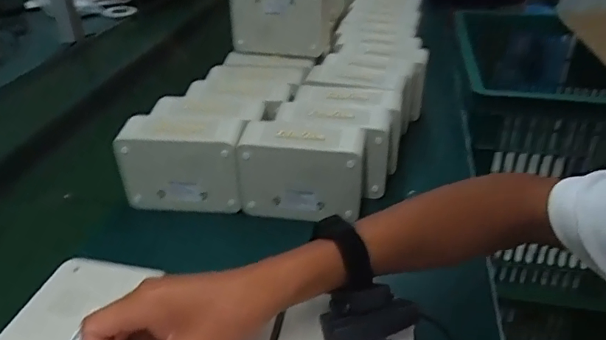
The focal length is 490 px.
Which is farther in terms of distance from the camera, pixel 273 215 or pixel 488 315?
pixel 273 215

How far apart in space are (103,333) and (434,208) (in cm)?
26.5

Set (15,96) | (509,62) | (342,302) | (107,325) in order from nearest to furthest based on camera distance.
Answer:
(107,325) → (342,302) → (15,96) → (509,62)

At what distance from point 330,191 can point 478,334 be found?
22.0 cm

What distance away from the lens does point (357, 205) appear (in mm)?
551

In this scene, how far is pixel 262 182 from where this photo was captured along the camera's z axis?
0.56m

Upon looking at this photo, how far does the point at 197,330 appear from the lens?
0.32 meters

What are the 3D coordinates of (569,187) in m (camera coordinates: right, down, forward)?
(0.208, 0.014, 0.384)

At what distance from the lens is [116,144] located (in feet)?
1.80

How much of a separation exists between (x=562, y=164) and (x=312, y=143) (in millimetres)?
460

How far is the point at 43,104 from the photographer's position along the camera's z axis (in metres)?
1.10

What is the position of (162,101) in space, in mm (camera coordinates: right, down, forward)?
(-176, -87, 617)

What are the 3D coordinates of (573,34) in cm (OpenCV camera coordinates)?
(57.6, -28.8, 104.6)

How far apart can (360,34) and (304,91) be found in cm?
24.8

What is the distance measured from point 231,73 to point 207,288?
42.6 cm

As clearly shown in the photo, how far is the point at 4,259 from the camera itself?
70.1cm

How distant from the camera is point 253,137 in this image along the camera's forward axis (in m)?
0.54

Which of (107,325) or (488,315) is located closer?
(107,325)

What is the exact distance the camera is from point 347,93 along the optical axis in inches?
24.97

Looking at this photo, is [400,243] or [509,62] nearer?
[400,243]

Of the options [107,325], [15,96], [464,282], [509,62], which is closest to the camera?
[107,325]

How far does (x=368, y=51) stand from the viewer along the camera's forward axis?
0.76 m

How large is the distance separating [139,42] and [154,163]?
2.848 ft
